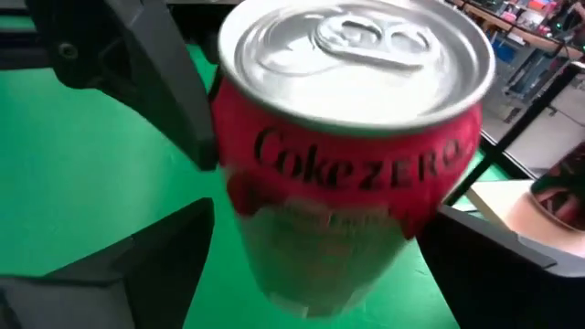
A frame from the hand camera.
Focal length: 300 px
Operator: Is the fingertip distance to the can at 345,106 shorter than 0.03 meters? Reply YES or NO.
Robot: NO
